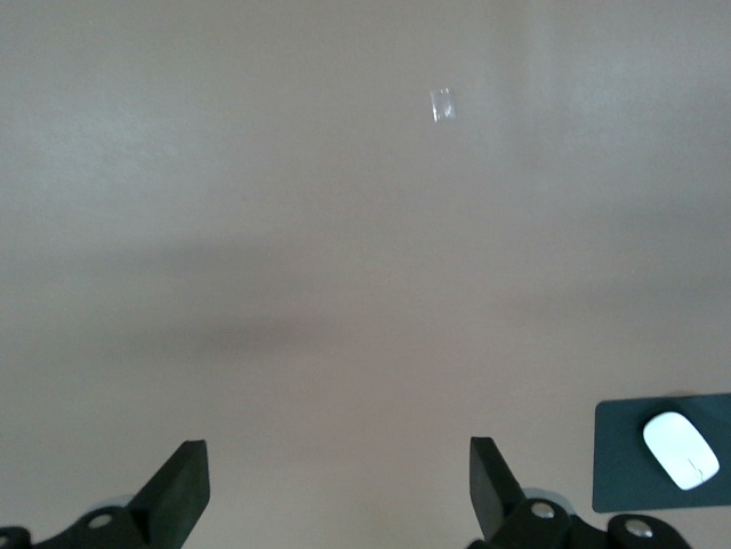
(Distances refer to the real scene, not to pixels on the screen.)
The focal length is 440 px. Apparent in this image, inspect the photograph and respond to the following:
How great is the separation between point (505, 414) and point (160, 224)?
1.521ft

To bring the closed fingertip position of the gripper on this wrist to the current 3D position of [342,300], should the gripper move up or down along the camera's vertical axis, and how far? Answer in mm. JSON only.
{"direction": "up", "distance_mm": 38}

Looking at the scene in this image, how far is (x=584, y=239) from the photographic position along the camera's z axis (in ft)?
1.609

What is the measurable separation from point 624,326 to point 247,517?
1.747 feet

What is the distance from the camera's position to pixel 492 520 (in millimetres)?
122

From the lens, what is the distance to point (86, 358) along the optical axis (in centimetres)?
53.4

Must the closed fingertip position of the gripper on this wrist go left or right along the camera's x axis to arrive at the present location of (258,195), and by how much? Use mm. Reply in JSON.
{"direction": "left", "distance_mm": 111}

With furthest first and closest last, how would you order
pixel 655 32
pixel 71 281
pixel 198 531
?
pixel 198 531, pixel 71 281, pixel 655 32

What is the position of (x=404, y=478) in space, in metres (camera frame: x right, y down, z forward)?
(0.046, 0.255, 0.565)

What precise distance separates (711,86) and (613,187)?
133 millimetres

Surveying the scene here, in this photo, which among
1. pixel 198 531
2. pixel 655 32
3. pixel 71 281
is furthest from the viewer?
pixel 198 531

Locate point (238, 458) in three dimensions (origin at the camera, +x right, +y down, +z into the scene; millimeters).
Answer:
(-167, 228, 562)

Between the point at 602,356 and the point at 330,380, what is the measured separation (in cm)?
32.5

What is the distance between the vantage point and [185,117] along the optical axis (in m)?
0.467

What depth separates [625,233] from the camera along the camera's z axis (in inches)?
19.22

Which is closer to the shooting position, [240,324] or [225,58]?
[225,58]

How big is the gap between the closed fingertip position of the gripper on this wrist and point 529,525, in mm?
81

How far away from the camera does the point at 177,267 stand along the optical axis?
505 millimetres

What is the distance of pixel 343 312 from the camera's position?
0.514 metres

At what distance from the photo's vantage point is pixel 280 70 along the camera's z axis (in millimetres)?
455

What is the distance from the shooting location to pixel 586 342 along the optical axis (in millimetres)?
518

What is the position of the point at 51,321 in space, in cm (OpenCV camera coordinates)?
(-37.9, 5.1, 52.4)

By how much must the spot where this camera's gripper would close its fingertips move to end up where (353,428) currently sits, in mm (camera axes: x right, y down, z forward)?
(-9, 122, 385)

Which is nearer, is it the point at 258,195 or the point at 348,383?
the point at 258,195

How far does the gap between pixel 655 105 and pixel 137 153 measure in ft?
1.809

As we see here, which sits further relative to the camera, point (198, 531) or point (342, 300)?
point (198, 531)

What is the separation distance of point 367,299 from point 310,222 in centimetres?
10.8
